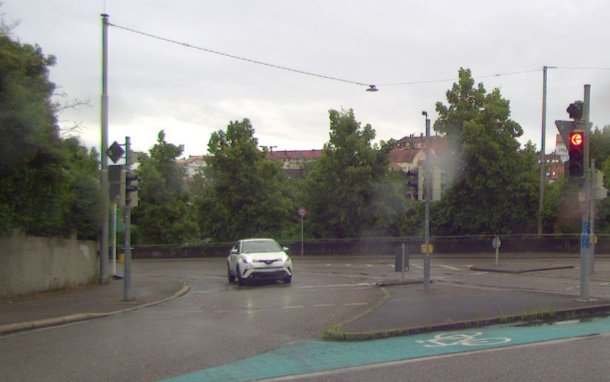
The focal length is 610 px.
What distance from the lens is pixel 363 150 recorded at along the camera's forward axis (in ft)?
130

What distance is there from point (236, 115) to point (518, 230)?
2331 centimetres

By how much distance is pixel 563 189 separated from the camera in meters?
28.8

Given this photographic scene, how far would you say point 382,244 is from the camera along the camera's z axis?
121 ft

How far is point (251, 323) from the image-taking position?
34.2 feet

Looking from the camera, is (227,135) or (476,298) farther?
(227,135)

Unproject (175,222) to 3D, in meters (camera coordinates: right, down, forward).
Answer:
(-9.99, 2.41, 49.93)

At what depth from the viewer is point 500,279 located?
16.3 m

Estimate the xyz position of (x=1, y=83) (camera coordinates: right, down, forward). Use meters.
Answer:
(-6.62, -2.26, 14.74)

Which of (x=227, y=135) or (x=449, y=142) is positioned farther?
(x=227, y=135)

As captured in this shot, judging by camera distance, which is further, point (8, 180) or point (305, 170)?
point (305, 170)

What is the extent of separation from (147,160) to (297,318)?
42038 mm

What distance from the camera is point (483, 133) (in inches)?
1263

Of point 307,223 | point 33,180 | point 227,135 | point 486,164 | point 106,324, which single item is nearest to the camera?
point 106,324

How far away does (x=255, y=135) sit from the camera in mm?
47220

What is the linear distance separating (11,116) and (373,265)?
569 inches

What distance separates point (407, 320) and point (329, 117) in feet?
110

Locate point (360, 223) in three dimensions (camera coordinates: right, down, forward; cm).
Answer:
(367, 200, 3934)

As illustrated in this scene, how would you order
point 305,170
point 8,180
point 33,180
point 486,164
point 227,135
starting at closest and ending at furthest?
point 8,180, point 33,180, point 486,164, point 305,170, point 227,135

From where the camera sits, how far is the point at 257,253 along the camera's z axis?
2045cm

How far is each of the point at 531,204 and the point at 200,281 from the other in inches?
731

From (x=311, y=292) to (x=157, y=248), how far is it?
117ft

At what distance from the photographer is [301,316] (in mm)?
10538
